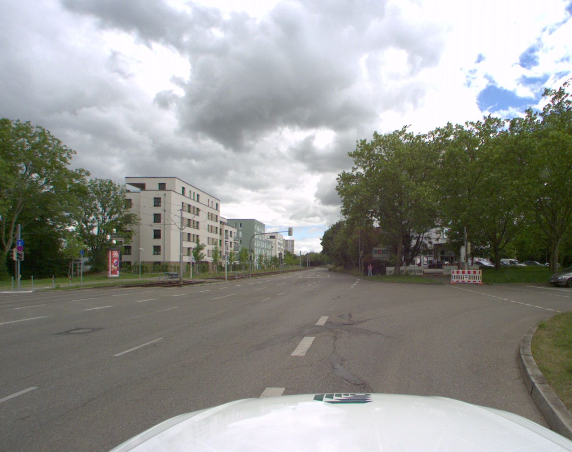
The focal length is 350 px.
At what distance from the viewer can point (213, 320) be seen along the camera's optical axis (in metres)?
9.89

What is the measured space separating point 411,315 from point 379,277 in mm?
25012

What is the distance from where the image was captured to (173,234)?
6790 cm

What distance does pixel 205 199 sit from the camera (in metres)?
83.1

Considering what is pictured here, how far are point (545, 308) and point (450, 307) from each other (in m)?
3.06

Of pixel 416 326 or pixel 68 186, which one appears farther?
pixel 68 186

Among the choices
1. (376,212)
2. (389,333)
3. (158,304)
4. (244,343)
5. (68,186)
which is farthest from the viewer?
(68,186)

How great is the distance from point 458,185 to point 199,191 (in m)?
59.3

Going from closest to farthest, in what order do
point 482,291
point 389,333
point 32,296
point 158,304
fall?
1. point 389,333
2. point 158,304
3. point 482,291
4. point 32,296

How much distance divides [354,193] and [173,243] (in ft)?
146

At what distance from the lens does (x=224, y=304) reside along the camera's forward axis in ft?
45.9

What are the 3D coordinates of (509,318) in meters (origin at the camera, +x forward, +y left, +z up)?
(8.43, -6.03, -2.44)

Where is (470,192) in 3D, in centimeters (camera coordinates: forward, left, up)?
(3386, -1904, 349)

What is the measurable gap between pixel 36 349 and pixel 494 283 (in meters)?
25.2

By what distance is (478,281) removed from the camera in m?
23.7

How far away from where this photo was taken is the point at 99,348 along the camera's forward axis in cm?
705

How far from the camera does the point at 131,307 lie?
48.2ft

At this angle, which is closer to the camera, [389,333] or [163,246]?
[389,333]

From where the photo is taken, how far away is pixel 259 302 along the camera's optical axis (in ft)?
47.9

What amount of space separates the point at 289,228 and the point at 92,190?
34707 millimetres

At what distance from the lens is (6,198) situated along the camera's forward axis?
4445cm

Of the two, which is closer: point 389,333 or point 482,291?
point 389,333

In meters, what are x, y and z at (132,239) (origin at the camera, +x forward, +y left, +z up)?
(69.31, 27.34, -2.74)
